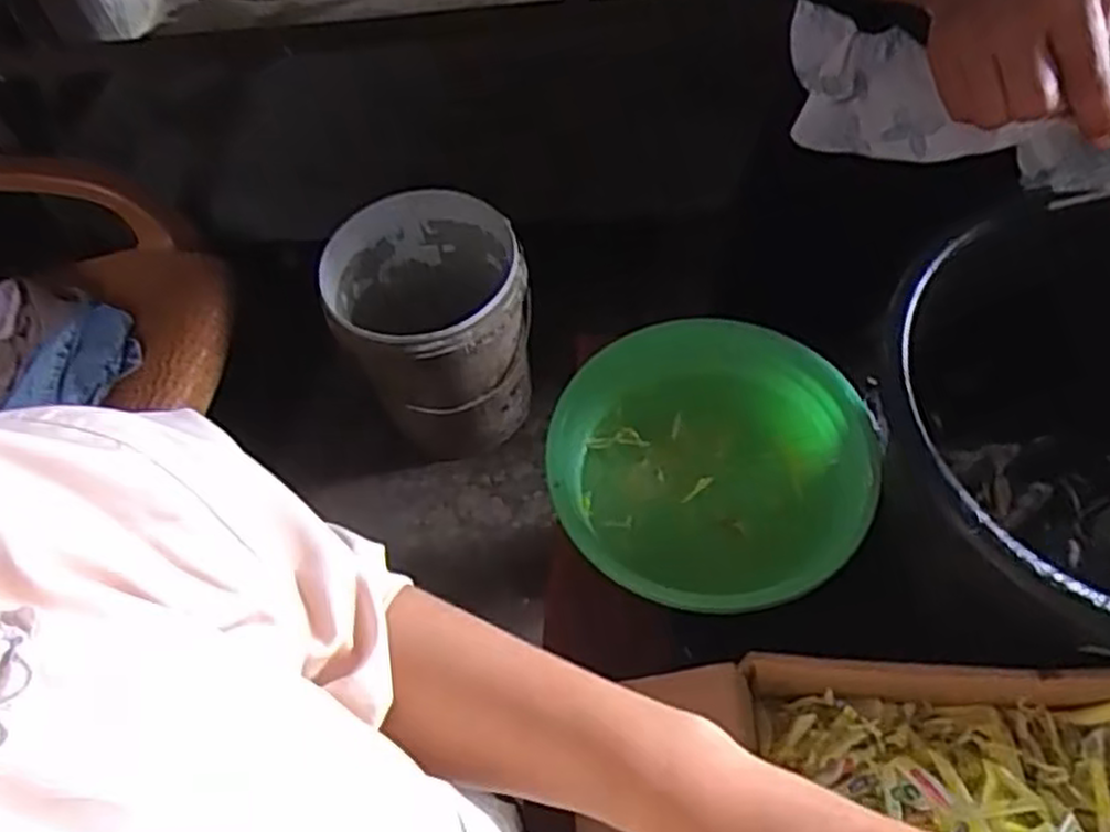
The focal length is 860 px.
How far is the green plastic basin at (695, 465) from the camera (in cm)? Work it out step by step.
Edges: (545, 465), (882, 465)
Actual size ≈ 25.2 cm
Apparent size = 882 − 545 = 337 px
Depth = focal length × actual size / apparent size = 860 × 25.2 / 337 = 64.3 cm
